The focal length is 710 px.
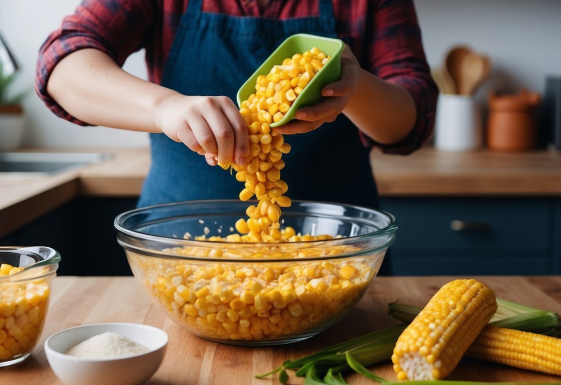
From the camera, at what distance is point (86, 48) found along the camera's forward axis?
4.49ft

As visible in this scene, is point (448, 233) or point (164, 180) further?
point (448, 233)

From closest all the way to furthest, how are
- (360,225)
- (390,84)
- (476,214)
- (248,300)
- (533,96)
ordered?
(248,300) < (360,225) < (390,84) < (476,214) < (533,96)

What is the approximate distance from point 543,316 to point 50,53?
3.28 feet

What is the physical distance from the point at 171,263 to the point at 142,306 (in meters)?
0.22

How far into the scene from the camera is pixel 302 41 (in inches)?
45.6

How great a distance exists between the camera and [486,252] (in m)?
2.34

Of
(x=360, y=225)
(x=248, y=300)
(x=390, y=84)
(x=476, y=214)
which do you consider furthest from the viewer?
(x=476, y=214)

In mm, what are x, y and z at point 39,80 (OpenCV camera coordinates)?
(-477, -221, 1396)

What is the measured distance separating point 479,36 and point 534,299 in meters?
2.06

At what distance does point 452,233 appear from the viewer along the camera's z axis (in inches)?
91.4

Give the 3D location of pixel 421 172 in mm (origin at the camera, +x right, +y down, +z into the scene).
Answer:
(449, -62, 2270)

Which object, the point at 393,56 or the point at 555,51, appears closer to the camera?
the point at 393,56

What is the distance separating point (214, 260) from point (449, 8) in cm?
241

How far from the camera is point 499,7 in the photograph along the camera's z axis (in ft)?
9.91

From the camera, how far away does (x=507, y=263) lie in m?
2.35

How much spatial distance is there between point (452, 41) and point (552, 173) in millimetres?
968

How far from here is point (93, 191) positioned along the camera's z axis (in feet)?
7.26

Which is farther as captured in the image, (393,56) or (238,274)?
(393,56)

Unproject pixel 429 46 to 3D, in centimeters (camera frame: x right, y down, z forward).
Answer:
(64, -63, 305)

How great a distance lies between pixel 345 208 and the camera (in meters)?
1.22

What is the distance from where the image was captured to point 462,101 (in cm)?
288

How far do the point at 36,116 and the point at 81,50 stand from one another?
179 cm
